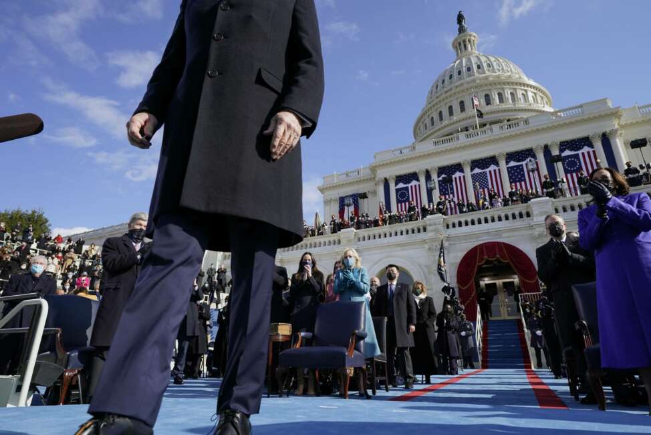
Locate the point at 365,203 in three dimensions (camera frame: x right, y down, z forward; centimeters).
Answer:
(380, -129, 3644)

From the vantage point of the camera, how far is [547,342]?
25.5ft

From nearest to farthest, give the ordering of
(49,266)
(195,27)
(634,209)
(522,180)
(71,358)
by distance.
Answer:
(195,27) < (634,209) < (71,358) < (49,266) < (522,180)

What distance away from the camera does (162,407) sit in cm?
294

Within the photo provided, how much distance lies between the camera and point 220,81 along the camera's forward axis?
162 cm

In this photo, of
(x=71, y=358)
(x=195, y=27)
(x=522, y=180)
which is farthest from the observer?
(x=522, y=180)

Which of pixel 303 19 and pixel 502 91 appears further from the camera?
pixel 502 91

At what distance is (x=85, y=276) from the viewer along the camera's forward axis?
18109 mm

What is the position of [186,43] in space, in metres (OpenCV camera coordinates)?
(-0.67, -0.83, 1.85)

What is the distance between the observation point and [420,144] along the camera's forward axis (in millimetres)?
34781

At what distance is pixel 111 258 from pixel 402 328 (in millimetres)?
4432

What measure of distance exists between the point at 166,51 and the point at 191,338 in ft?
19.8

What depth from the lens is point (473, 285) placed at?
19062 mm

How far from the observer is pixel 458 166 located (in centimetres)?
3284

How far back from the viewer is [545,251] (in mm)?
4977

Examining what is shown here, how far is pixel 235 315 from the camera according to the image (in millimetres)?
1575

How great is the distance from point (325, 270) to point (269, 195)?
68.8ft

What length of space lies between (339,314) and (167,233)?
4.01 m

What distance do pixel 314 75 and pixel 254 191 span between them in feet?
2.17

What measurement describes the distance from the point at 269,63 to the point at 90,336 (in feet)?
13.3

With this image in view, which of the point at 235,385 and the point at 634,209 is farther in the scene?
the point at 634,209

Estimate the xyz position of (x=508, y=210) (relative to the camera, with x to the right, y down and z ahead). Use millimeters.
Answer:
(9187, -353, 19484)

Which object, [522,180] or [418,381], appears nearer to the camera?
[418,381]
